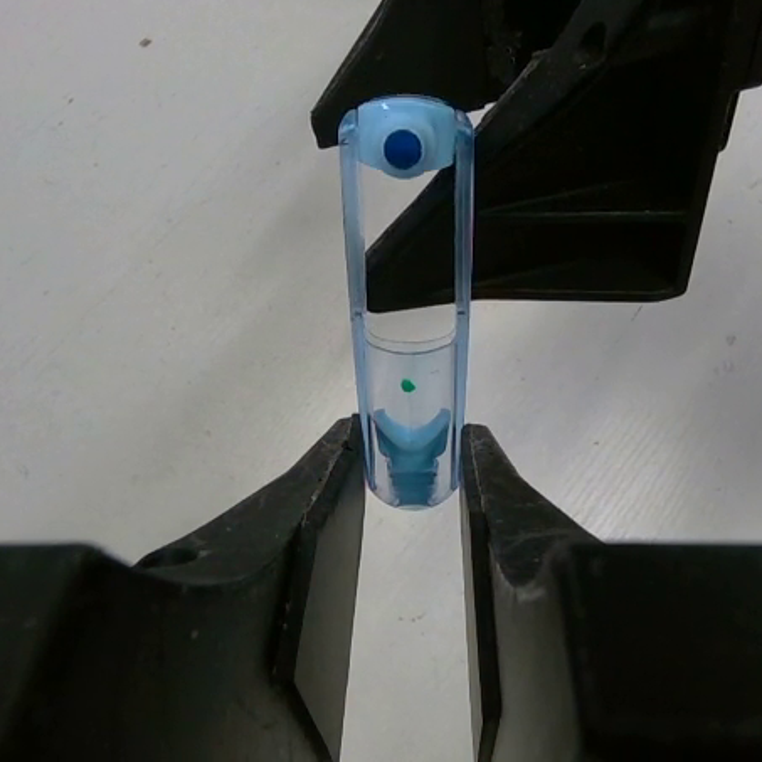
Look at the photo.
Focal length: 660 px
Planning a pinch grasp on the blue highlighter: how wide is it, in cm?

2.4 cm.

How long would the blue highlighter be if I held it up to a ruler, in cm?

8.4 cm.

